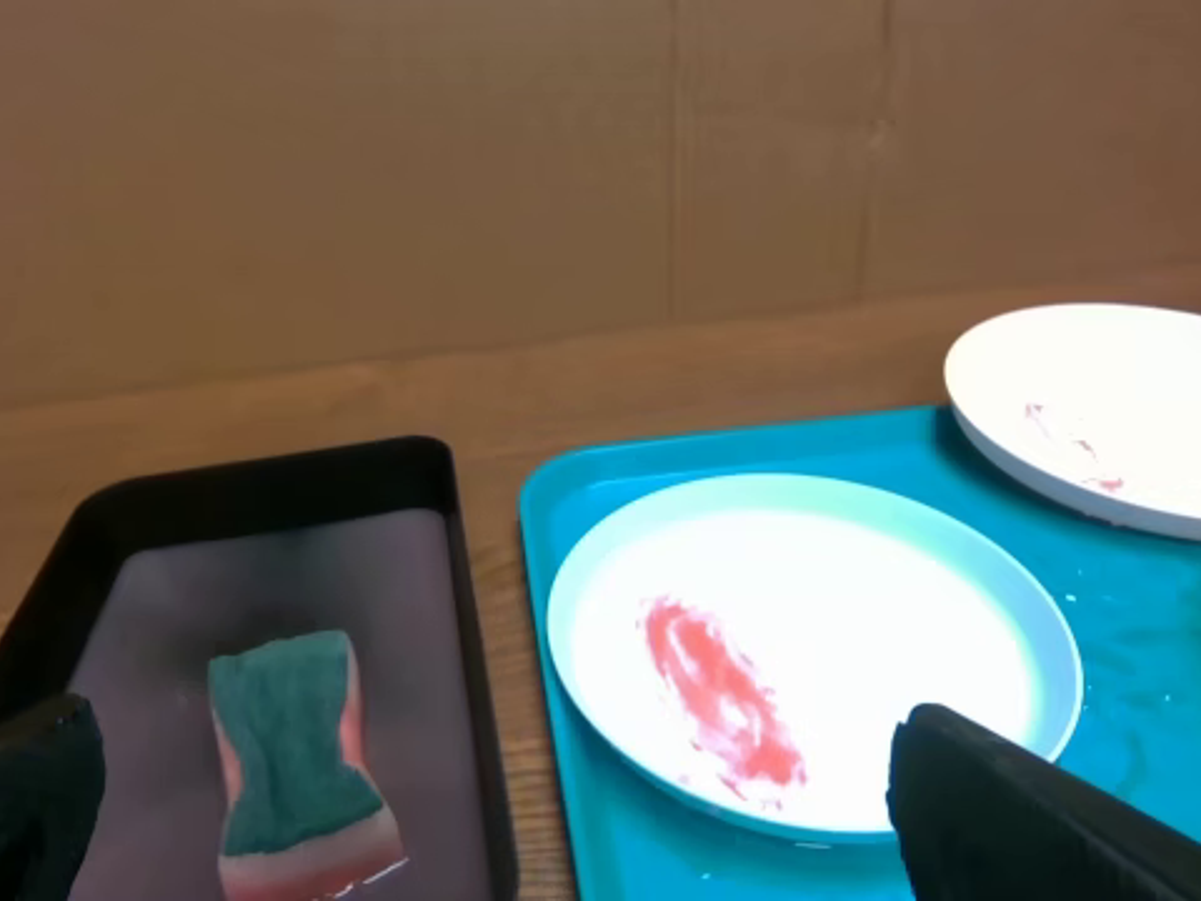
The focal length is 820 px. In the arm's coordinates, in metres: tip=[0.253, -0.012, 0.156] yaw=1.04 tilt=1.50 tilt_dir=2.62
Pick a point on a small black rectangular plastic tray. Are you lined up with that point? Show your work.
Small black rectangular plastic tray: pixel (236, 554)
Where the gripper would land, going straight down: below the picture
Error right in the picture ≈ -0.149 m
Error up in the picture ≈ 0.266 m
Picture right, in the arm's axes = (cos(yaw), sin(yaw)) = (cos(1.04), sin(1.04)) = (0.506, 0.862)
Picture up, in the arm's axes = (-sin(yaw), cos(yaw)) = (-0.862, 0.506)
Move = error right × picture right + error up × picture up = -0.149 × (0.506, 0.862) + 0.266 × (-0.862, 0.506) = (-0.305, 0.006) m
Goal = tip + move = (0.253, -0.012) + (-0.305, 0.006) = (-0.052, -0.006) m
Length of the move = √((-0.305)² + 0.006²) = 0.305 m
Lined up (within 0.02 m)? 0.305 ≥ 0.02, so no
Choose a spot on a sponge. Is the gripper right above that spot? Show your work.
Sponge: pixel (309, 827)
Where the gripper would land, going straight down: below the picture
Error right in the picture ≈ -0.069 m
Error up in the picture ≈ 0.087 m
Picture right, in the arm's axes = (cos(yaw), sin(yaw)) = (cos(1.04), sin(1.04)) = (0.506, 0.862)
Picture up, in the arm's axes = (-sin(yaw), cos(yaw)) = (-0.862, 0.506)
Move = error right × picture right + error up × picture up = -0.069 × (0.506, 0.862) + 0.087 × (-0.862, 0.506) = (-0.110, -0.015) m
Goal = tip + move = (0.253, -0.012) + (-0.110, -0.015) = (0.143, -0.027) m
Length of the move = √((-0.110)² + (-0.015)²) = 0.111 m
Lined up (within 0.02 m)? 0.111 ≥ 0.02, so no
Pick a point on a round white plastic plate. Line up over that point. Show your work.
Round white plastic plate: pixel (781, 604)
Where the gripper would land, going straight down: below the picture
Error right in the picture ≈ 0.103 m
Error up in the picture ≈ 0.194 m
Picture right, in the arm's axes = (cos(yaw), sin(yaw)) = (cos(1.04), sin(1.04)) = (0.506, 0.862)
Picture up, in the arm's axes = (-sin(yaw), cos(yaw)) = (-0.862, 0.506)
Move = error right × picture right + error up × picture up = 0.103 × (0.506, 0.862) + 0.194 × (-0.862, 0.506) = (-0.115, 0.187) m
Goal = tip + move = (0.253, -0.012) + (-0.115, 0.187) = (0.138, 0.175) m
Length of the move = √((-0.115)² + 0.187²) = 0.220 m
Already lined up (within 0.02 m)? 0.220 ≥ 0.02, so no
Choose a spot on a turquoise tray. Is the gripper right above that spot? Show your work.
Turquoise tray: pixel (1182, 747)
Where the gripper would land, going straight down: below the picture
Error right in the picture ≈ 0.212 m
Error up in the picture ≈ 0.115 m
Picture right, in the arm's axes = (cos(yaw), sin(yaw)) = (cos(1.04), sin(1.04)) = (0.506, 0.862)
Picture up, in the arm's axes = (-sin(yaw), cos(yaw)) = (-0.862, 0.506)
Move = error right × picture right + error up × picture up = 0.212 × (0.506, 0.862) + 0.115 × (-0.862, 0.506) = (0.008, 0.241) m
Goal = tip + move = (0.253, -0.012) + (0.008, 0.241) = (0.261, 0.229) m
Length of the move = √(0.008² + 0.241²) = 0.241 m
Lined up (within 0.02 m)? 0.241 ≥ 0.02, so no
